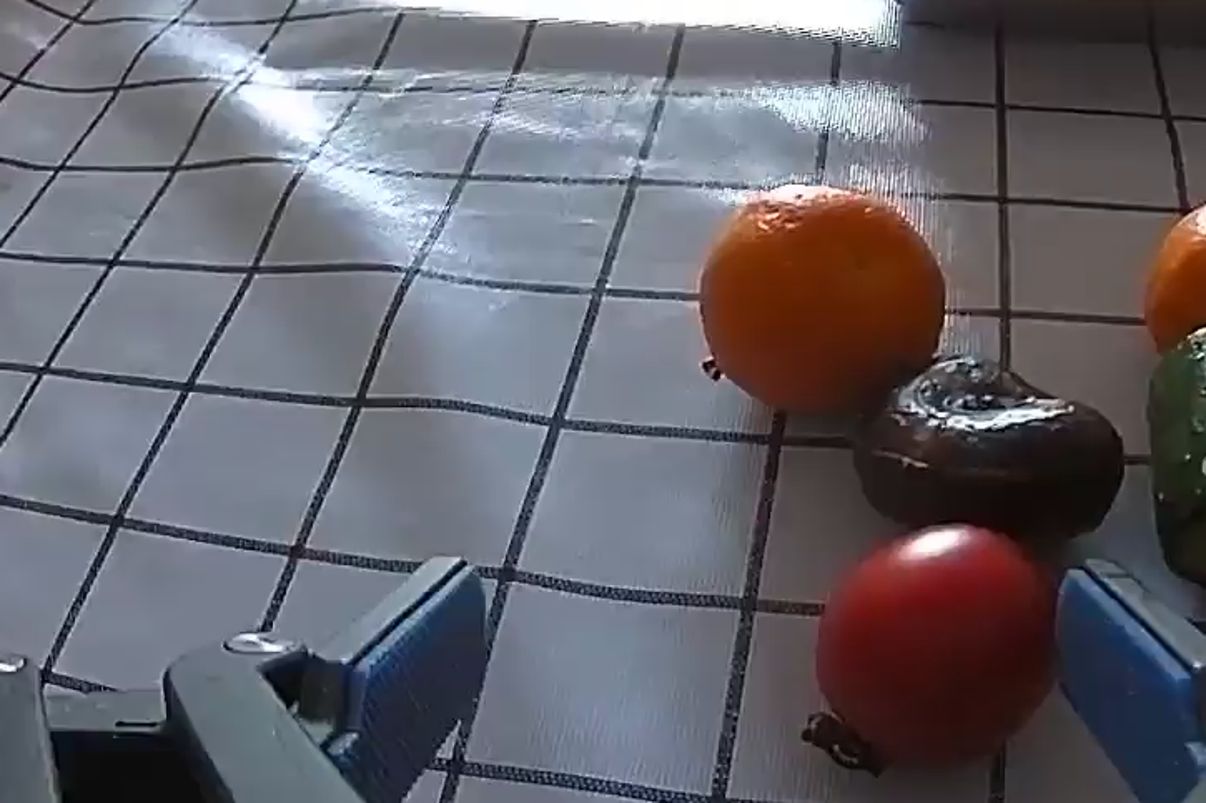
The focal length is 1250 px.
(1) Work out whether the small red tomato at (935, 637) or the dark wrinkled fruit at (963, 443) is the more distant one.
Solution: The dark wrinkled fruit
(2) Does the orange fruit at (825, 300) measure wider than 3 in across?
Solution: Nope
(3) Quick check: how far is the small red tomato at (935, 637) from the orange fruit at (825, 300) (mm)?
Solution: 66 mm
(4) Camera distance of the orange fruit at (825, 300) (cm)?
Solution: 20.5 cm
